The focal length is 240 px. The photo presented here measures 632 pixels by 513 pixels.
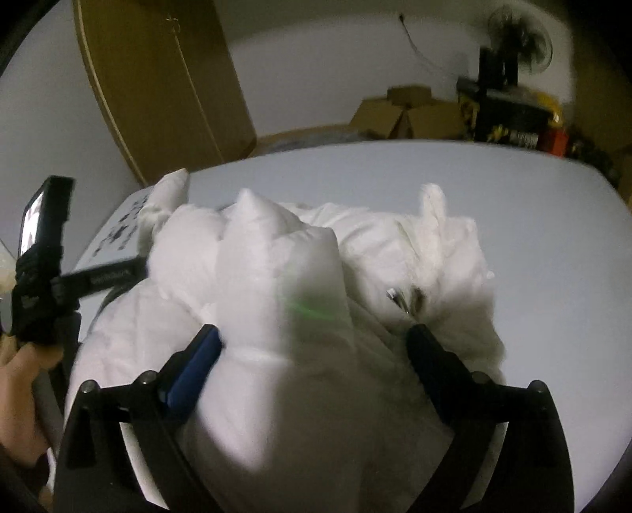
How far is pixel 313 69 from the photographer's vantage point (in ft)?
3.874

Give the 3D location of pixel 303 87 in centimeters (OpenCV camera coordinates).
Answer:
(-6.6, -110.3, 129.3)

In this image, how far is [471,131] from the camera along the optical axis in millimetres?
922

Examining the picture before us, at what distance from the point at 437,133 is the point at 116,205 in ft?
4.160

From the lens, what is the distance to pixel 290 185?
432 mm

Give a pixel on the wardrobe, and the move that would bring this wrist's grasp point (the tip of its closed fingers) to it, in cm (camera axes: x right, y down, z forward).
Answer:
(157, 79), offset (-55.9, -67.7, 42.3)

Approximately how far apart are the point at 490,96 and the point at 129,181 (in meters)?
1.715

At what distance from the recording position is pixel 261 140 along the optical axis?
162.1cm

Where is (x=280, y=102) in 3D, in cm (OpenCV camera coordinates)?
(-22.5, -105.5, 139.3)

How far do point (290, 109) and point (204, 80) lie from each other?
0.705m

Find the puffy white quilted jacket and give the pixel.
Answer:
(300, 276)

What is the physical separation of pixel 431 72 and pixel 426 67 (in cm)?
4.3

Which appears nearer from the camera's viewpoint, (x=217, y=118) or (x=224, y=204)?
(x=224, y=204)

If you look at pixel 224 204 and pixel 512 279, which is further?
pixel 224 204

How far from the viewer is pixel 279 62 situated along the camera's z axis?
1.158 m

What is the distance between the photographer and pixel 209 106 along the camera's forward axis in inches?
36.80

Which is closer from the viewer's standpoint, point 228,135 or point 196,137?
point 196,137

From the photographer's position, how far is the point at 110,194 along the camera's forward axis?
474mm

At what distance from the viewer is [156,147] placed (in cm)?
63.2
